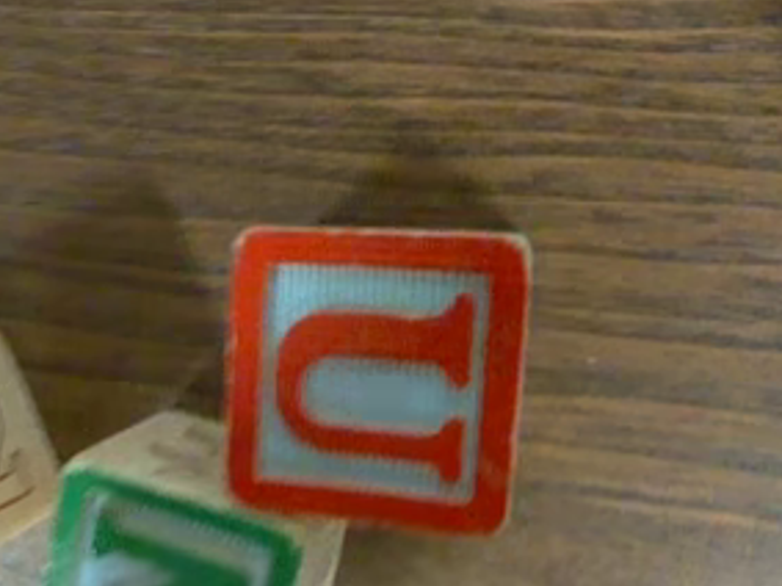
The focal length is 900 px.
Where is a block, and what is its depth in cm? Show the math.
Position in the image: (374, 360)
Endpoints: (226, 365), (521, 386)
Span in the image = sqrt((521 - 226)^2 + (386 - 365)^2) = 296 px
Real span ≈ 3.0 cm
Distance from the camera = focal length * real span / span in the image = 900 * 3.0 / 296 = 9.1 cm
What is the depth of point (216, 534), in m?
0.10
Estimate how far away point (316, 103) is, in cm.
12.0
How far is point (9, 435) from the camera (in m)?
0.13
